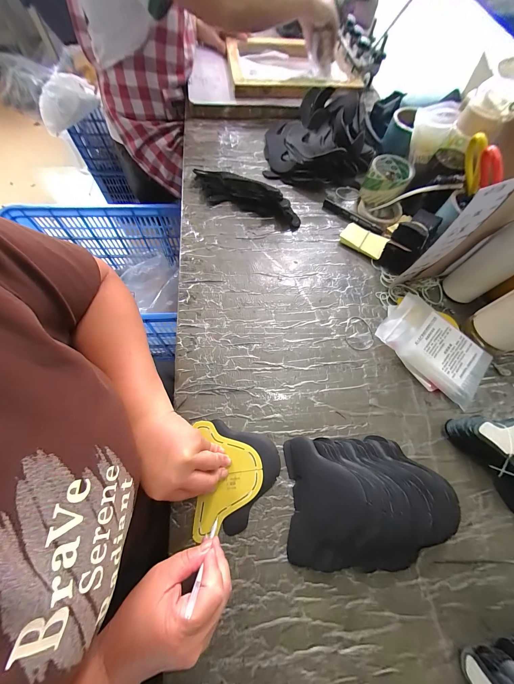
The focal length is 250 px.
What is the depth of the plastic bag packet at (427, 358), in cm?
40.8
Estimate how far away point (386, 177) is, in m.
0.498
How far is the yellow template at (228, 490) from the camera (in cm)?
32.8
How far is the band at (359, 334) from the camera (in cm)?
43.8
